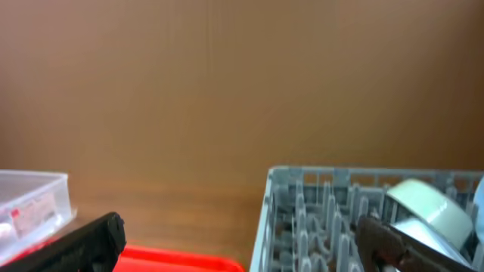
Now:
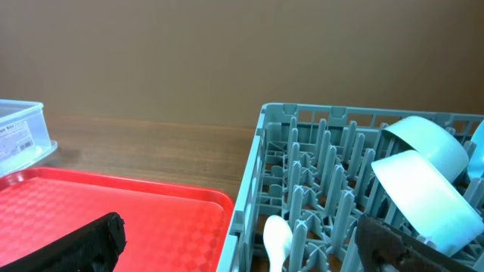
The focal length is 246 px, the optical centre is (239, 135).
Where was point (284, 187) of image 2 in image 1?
[294, 254]
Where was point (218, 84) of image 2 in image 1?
[227, 149]
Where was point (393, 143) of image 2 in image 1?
[396, 206]
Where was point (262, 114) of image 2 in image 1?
[269, 180]
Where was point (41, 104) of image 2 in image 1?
[65, 176]
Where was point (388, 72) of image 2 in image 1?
[384, 134]
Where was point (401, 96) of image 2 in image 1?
[400, 154]
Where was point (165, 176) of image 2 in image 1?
[179, 244]
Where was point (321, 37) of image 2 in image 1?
[319, 105]
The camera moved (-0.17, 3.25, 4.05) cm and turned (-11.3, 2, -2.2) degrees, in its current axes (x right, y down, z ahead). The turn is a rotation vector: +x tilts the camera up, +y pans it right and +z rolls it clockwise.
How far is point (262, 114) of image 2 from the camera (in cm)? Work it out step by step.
Match in image 1: (269, 180)
Lens distortion: small
Without the rotation = (269, 180) rotated by (11.3, -2, 2.2) degrees = (259, 132)
Shift in y = 132 - 114 = 18 px
Pixels from centre = 132 - 135 = -3 px
Depth = (focal length · move down - pixels from centre · move ahead) / shift = (246 · 3.25 - (-3) · 4.05) / 18 = (799.5 - (-12.15)) / 18 = 811.65 / 18 = 45.1 cm
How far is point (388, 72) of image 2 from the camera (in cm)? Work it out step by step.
Match in image 1: (384, 134)
Lens distortion: small
Without the rotation = (384, 134) rotated by (11.3, -2, 2.2) degrees = (376, 91)
Shift in y = 91 - 72 = 19 px
Pixels from centre = 91 - 135 = -44 px
Depth = (focal length · move down - pixels from centre · move ahead) / shift = (246 · 3.25 - (-44) · 4.05) / 19 = (799.5 - (-178.2)) / 19 = 977.7 / 19 = 51.5 cm
